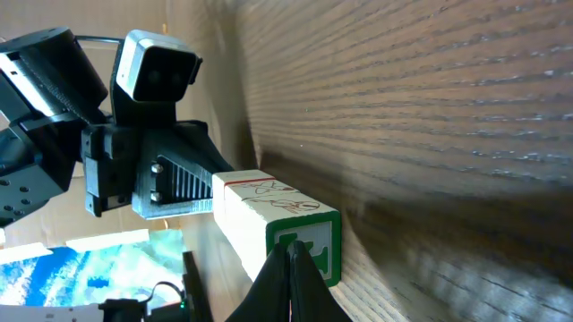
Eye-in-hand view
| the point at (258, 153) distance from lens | 7in. |
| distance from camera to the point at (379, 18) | 3in. |
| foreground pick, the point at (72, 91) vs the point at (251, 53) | The point at (251, 53). |
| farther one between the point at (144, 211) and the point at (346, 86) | The point at (144, 211). |
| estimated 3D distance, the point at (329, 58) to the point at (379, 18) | 1in. |
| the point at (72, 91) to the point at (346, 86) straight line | 9in. |
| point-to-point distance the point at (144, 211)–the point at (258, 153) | 4in. |
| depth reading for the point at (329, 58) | 4in. |
